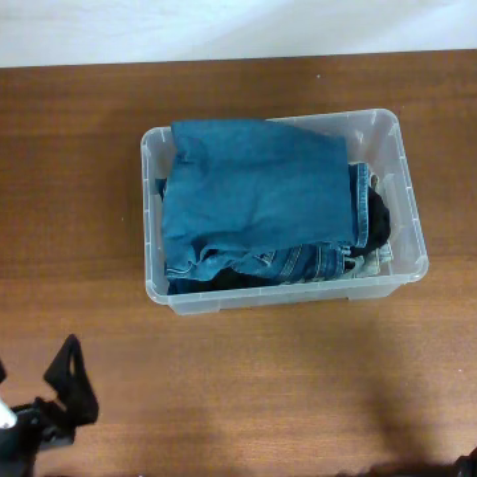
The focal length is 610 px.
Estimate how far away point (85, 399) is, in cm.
54.5
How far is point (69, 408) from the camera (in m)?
0.547
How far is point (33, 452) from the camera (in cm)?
52.0
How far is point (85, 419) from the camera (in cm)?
55.9
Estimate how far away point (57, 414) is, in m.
0.555
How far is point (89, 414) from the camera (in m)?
0.554
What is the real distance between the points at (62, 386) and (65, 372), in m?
0.017
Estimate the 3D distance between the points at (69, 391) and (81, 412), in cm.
3.1
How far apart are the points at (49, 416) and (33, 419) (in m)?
0.014
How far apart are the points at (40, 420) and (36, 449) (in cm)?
2.8
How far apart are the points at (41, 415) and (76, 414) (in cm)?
4.2
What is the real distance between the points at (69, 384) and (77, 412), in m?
0.034
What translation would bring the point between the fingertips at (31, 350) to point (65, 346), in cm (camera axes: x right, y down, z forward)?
4.7, -1.1, -3.9
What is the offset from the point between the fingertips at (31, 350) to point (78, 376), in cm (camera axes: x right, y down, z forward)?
5.7, 1.9, -3.1
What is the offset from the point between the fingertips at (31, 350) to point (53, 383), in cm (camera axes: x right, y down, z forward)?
4.8, 1.5, -7.8
